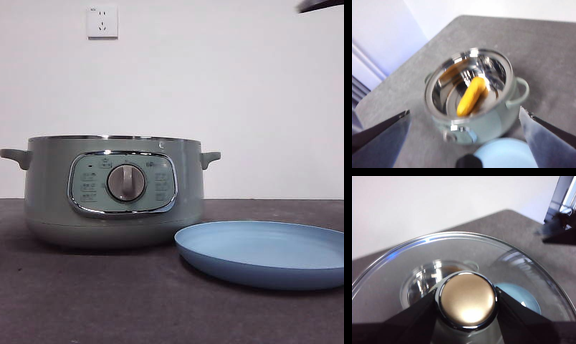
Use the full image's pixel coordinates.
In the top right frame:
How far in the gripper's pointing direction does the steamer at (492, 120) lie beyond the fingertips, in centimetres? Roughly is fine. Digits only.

17

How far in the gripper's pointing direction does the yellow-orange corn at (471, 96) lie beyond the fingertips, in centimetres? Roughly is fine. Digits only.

27

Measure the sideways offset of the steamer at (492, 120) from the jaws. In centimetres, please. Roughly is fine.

6 right

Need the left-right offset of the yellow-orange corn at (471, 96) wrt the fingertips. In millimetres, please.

13 right

